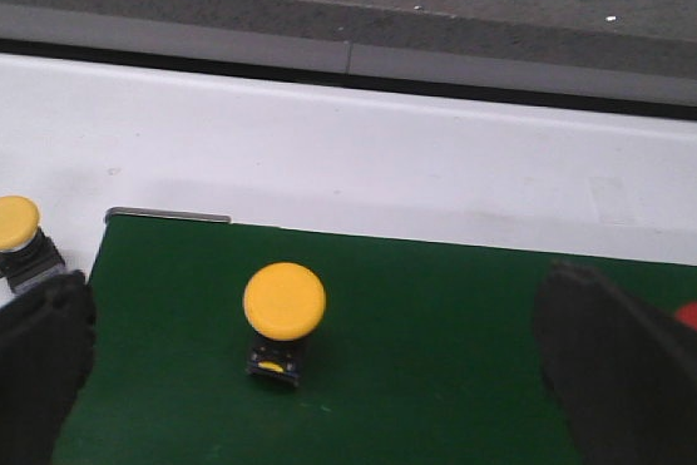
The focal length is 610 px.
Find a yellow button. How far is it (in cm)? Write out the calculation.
Location: (283, 296)
Edges: (243, 301), (325, 301)
Apparent size = 325 − 243 = 82 px
Actual size ≈ 4.0 cm
Distance = focal length × actual size ÷ apparent size = 610 × 4.0 ÷ 82 = 29.8 cm
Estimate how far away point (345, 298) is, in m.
0.365
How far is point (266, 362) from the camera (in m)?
0.322
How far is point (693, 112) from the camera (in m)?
0.567
